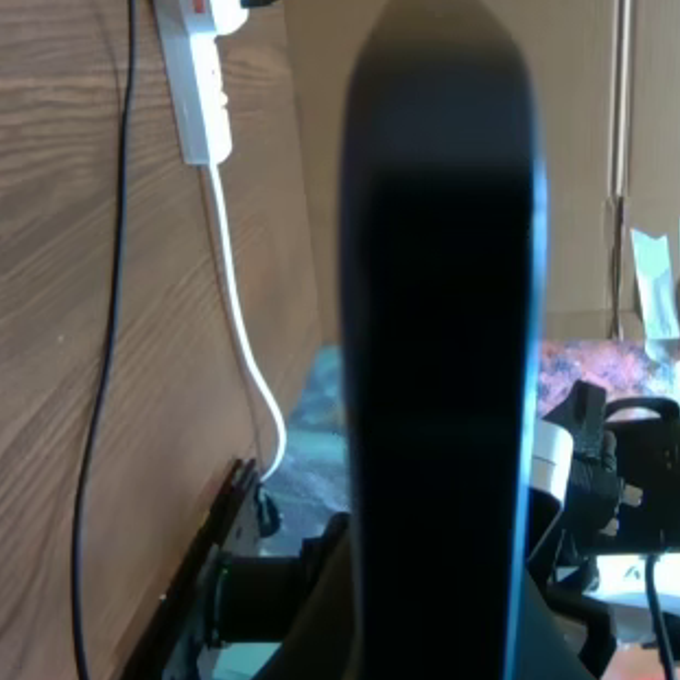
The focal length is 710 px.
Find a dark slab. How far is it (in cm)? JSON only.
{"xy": [442, 274], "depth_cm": 4.9}
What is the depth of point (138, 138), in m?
0.50
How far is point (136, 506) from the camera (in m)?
0.48
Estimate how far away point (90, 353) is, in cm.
43.1
